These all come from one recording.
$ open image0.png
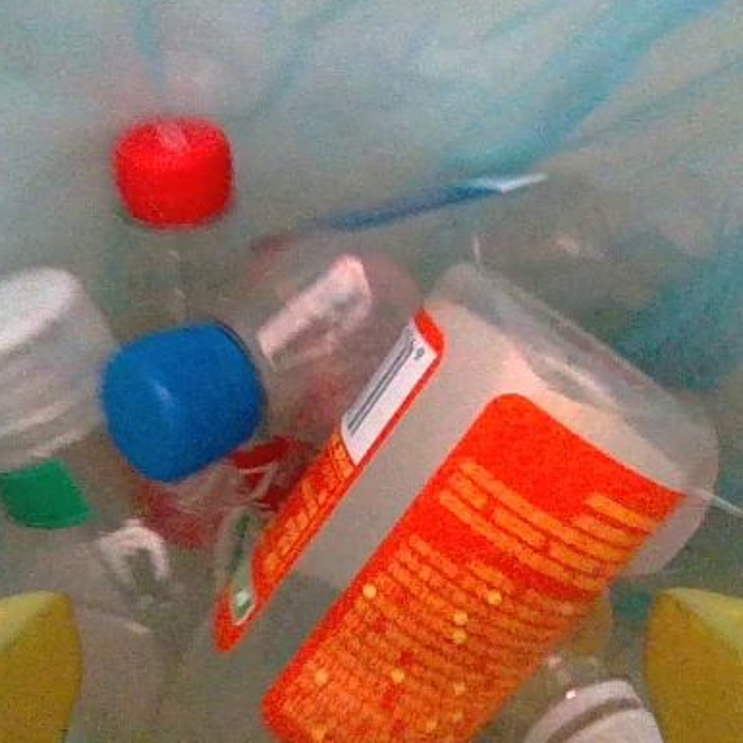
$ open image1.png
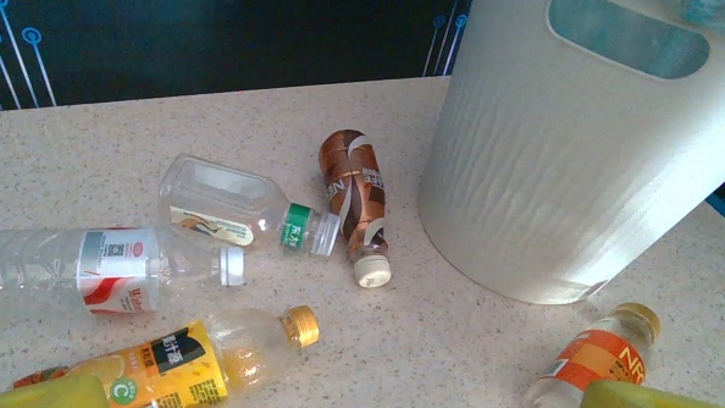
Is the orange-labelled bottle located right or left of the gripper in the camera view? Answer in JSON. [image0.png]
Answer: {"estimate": "right"}
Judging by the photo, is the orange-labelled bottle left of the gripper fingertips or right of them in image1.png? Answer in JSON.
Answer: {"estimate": "right"}
